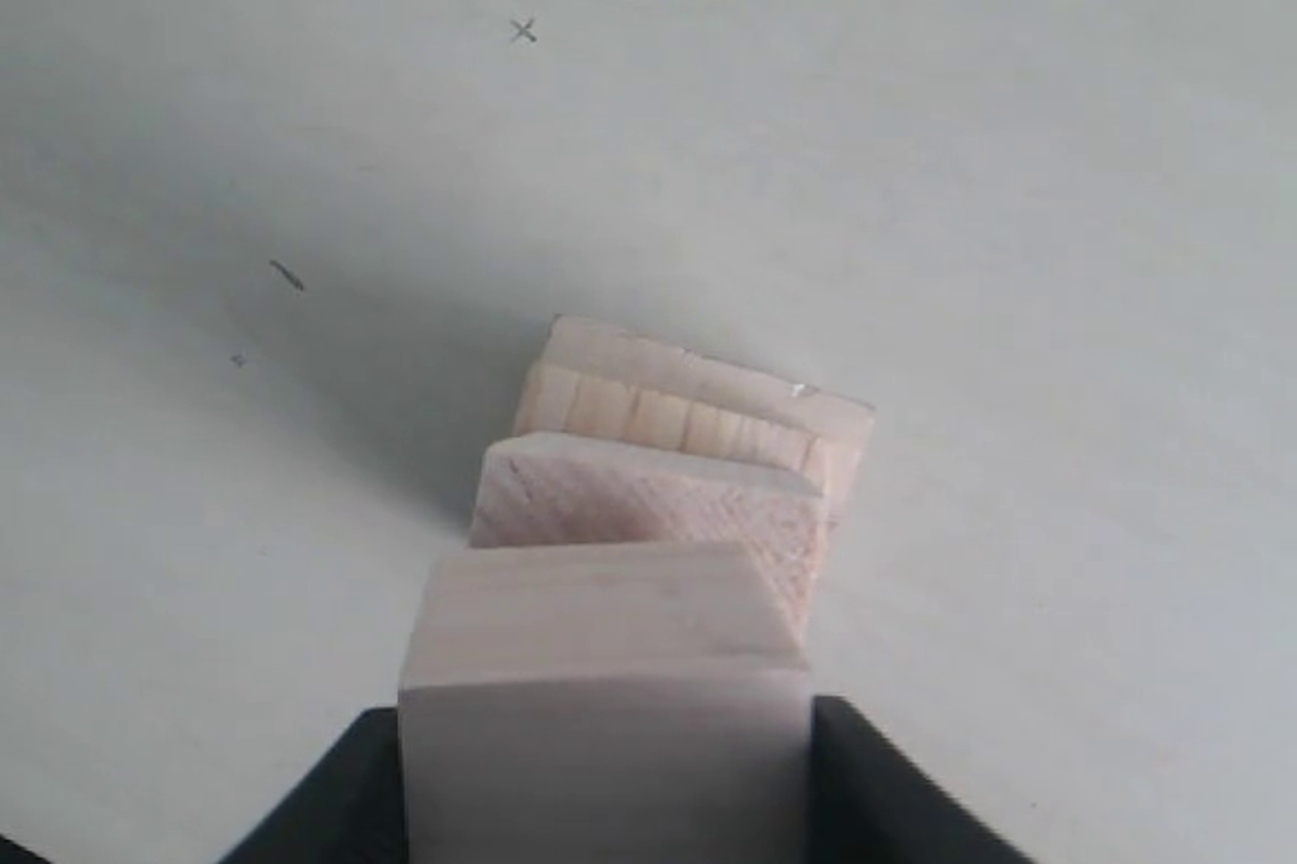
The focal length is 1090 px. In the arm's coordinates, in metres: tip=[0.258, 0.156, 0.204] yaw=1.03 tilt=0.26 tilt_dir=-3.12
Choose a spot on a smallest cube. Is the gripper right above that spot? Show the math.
Smallest cube: at (606, 770)
Where the gripper would land: (600, 788)
Gap right in the picture: about 0.002 m
Gap up in the picture: about 0.007 m
Picture right, in the arm's axes = (cos(yaw), sin(yaw)) = (cos(1.03), sin(1.03)) = (0.515, 0.857)
Picture up, in the arm's axes = (-sin(yaw), cos(yaw)) = (-0.857, 0.515)
Move = gap right * picture right + gap up * picture up = 0.002 * (0.515, 0.857) + 0.007 * (-0.857, 0.515) = (-0.005, 0.005) m
New position = tip + move = (0.258, 0.156) + (-0.005, 0.005) = (0.253, 0.161) m
Length of the move = sqrt((-0.005)^2 + 0.005^2) = 0.007 m
Lined up (within 0.02 m)? 0.007 < 0.02, so yes
